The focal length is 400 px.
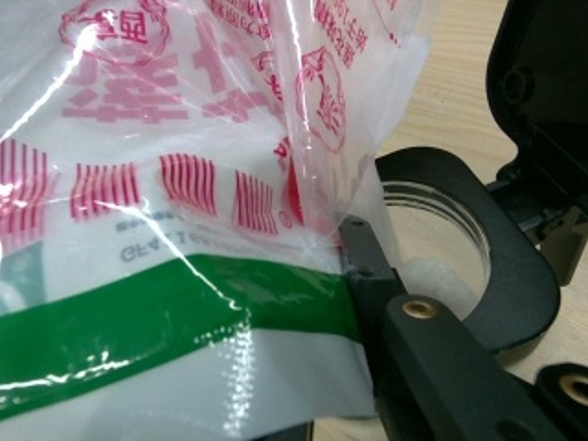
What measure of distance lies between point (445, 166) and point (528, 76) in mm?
34

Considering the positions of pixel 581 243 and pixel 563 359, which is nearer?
pixel 581 243

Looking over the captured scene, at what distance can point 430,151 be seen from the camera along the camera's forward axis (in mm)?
136

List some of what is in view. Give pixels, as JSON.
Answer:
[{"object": "jar", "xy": [441, 228]}]

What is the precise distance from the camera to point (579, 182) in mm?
102

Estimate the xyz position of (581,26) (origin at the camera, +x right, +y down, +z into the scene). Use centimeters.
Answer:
(6.8, -4.6, 9.3)

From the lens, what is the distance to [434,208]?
130 millimetres

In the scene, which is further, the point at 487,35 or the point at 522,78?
the point at 487,35

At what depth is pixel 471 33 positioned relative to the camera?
307 mm

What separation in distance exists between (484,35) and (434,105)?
0.085m

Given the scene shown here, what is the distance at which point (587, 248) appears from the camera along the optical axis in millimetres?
184

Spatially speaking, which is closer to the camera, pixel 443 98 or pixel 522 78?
pixel 522 78

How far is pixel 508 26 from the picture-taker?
4.42 inches

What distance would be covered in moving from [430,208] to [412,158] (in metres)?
0.018

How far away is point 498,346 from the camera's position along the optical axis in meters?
0.094

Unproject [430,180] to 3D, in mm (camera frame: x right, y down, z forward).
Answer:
(44, -13, 129)

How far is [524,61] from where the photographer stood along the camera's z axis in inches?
4.43

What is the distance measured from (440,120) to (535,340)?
192 mm
